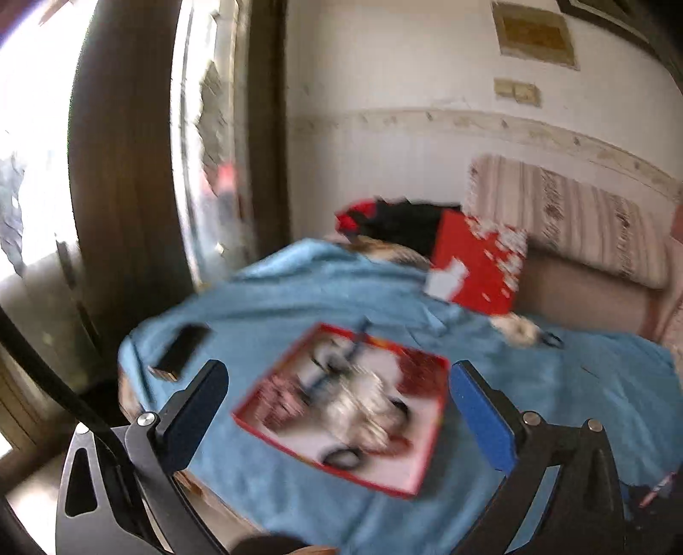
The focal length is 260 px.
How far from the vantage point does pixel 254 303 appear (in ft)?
2.048

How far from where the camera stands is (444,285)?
2.137ft

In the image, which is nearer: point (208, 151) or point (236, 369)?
point (236, 369)

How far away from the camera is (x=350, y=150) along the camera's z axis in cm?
107.3

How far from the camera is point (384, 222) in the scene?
0.932 meters

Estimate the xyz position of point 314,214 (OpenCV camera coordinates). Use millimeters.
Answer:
(-128, -359, 1298)

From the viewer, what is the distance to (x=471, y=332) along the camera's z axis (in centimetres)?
53.6

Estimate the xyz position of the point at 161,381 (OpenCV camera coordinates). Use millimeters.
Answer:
(-336, 181, 387)

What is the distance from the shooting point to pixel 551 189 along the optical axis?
55.4cm

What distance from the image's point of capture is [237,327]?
544 mm

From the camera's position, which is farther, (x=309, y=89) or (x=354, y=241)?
(x=309, y=89)

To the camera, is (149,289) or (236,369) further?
(149,289)

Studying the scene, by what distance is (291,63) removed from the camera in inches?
38.71

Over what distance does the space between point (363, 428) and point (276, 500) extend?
0.151 metres

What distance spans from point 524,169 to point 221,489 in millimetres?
1039

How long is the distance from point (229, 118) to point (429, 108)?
0.823 m

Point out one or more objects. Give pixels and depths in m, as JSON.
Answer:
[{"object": "shallow red cardboard tray", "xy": [407, 469], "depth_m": 0.271}]

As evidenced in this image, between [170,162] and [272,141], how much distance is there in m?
0.527
